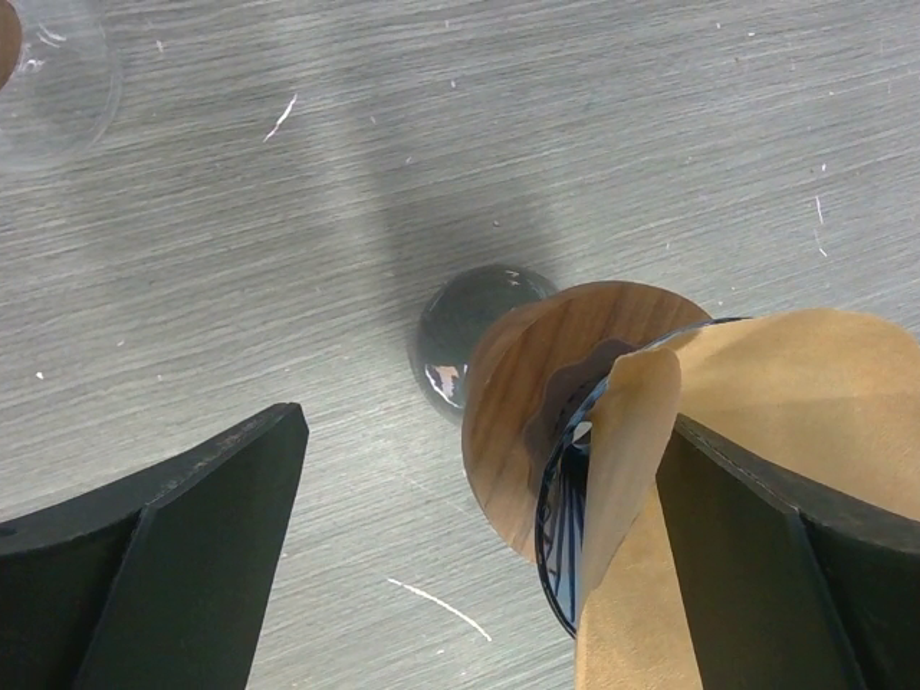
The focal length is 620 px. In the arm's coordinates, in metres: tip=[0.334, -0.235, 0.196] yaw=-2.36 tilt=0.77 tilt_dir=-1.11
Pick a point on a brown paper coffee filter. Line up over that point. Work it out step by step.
Brown paper coffee filter: pixel (812, 384)
Where the gripper would land: (377, 333)
Gap right in the image ≈ 0.071 m
Gap up in the image ≈ 0.012 m (as if seen from straight overhead; perspective puts the point's pixel below the landing spot)
Image right, in the arm's axes = (cos(yaw), sin(yaw)) = (cos(-2.36), sin(-2.36)) = (-0.710, -0.704)
Image up, in the arm's axes = (-sin(yaw), cos(yaw)) = (0.704, -0.710)
Move = gap right × image right + gap up × image up = 0.071 × (-0.710, -0.704) + 0.012 × (0.704, -0.710) = (-0.042, -0.059) m
Target = tip + move = (0.334, -0.235) + (-0.042, -0.059) = (0.292, -0.294) m
Distance to move = √((-0.042)² + (-0.059)²) = 0.072 m
Lined up before the move (within 0.02 m)? 0.072 ≥ 0.02, so no
